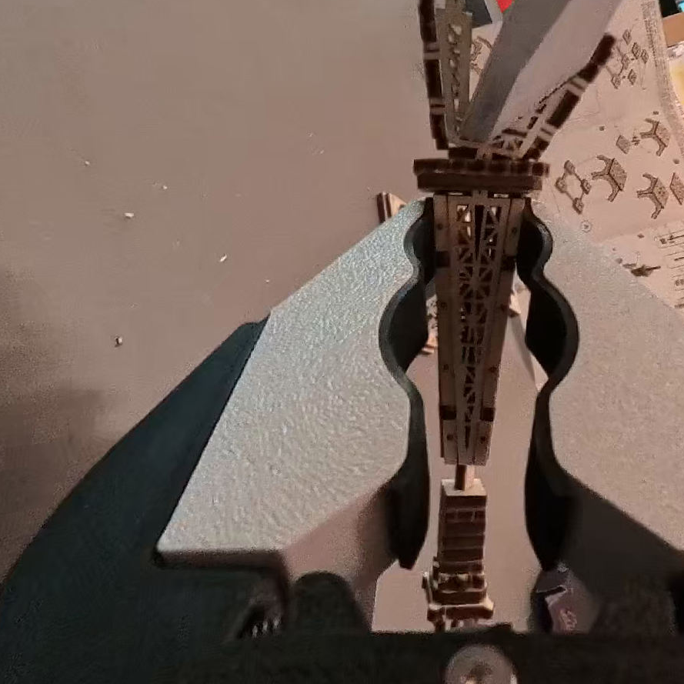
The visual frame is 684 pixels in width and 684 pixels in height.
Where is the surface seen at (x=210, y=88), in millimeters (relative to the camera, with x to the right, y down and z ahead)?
(-48, -101, 246)

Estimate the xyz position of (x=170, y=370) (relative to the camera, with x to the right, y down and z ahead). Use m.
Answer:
(-0.045, 0.005, 0.195)

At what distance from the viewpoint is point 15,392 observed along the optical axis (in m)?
0.16

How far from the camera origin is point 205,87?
24.3cm

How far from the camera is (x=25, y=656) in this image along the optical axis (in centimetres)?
6.7

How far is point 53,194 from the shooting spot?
0.18 m

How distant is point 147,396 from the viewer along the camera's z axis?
187 millimetres

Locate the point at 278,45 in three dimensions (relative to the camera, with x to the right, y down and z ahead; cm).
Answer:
(-2.8, -14.4, 29.2)

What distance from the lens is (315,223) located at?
27.0 centimetres

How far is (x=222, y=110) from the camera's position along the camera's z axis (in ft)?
0.81

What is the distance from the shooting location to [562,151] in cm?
41.4

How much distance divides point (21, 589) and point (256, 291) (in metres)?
0.16

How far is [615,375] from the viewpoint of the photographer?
0.260ft
